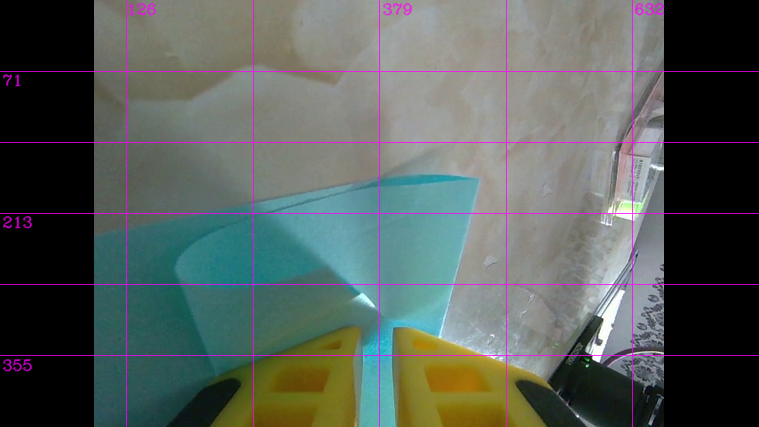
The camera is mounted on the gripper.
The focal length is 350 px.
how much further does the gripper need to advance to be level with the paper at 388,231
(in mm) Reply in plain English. In the gripper's forward direction, the gap from the tips to the paper at 388,231 measures 10 mm.
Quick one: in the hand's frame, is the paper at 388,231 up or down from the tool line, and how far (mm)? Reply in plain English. In the wrist view, the vertical jog that puts the tool tip in line with the paper at 388,231 is 29 mm up.
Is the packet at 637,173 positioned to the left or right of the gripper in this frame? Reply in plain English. To center on the packet at 637,173, the arm must translate right.
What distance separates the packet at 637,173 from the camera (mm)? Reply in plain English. In camera coordinates, the packet at 637,173 has a depth of 266 mm.
